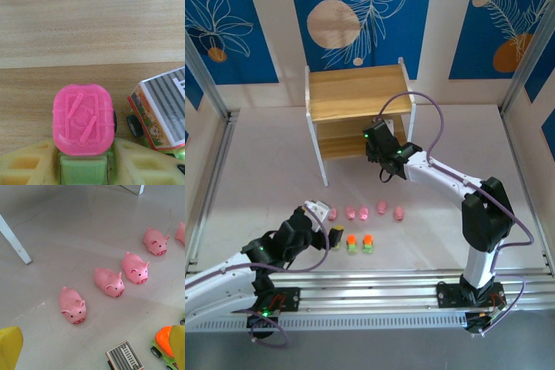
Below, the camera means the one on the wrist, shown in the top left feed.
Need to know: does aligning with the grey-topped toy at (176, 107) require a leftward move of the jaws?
no
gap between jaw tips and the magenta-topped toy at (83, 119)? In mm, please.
34 millimetres
